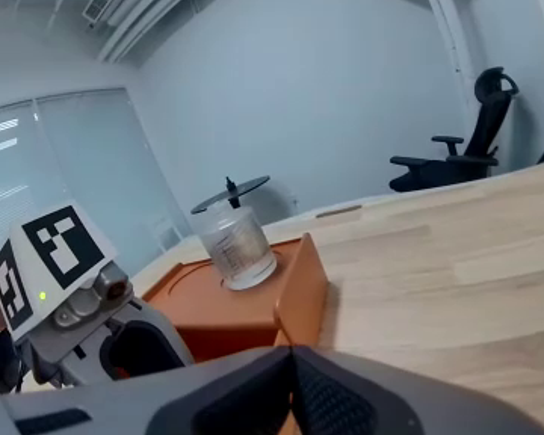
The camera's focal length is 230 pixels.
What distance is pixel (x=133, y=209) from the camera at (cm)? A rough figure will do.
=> 224cm
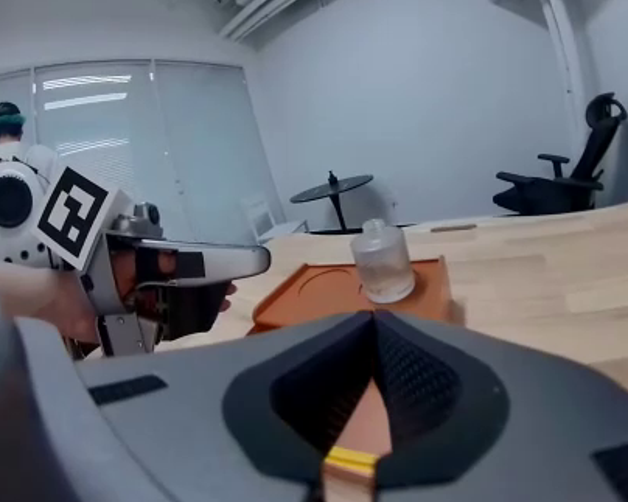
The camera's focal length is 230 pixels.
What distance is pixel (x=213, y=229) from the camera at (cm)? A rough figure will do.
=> 233cm
